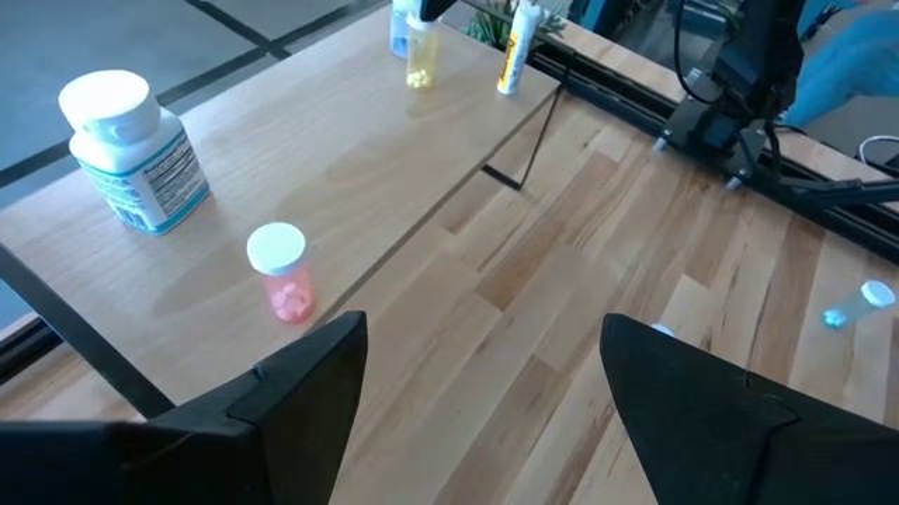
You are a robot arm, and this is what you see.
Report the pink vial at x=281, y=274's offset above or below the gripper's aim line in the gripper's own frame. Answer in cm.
The gripper's vertical error to the pink vial at x=281, y=274, expressed in its own frame, is 2.5 cm down.
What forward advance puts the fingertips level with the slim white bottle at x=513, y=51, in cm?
Around 31.6 cm to go.
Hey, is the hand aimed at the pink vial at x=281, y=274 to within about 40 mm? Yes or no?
No
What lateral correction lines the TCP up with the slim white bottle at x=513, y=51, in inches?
For the slim white bottle at x=513, y=51: 1.5 in right.
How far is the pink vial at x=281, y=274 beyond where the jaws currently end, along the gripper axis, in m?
0.100 m along the approach axis.
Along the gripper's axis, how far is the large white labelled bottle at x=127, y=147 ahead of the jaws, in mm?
138 mm ahead.
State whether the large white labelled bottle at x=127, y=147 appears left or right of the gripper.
It's left for the large white labelled bottle at x=127, y=147.
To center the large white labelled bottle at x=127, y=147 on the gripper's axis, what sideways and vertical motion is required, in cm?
To center the large white labelled bottle at x=127, y=147 on the tool axis, the gripper moves 17.7 cm left and 2.9 cm up.
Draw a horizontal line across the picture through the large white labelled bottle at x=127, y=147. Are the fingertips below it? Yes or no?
Yes.
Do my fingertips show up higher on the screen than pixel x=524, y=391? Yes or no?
Yes.
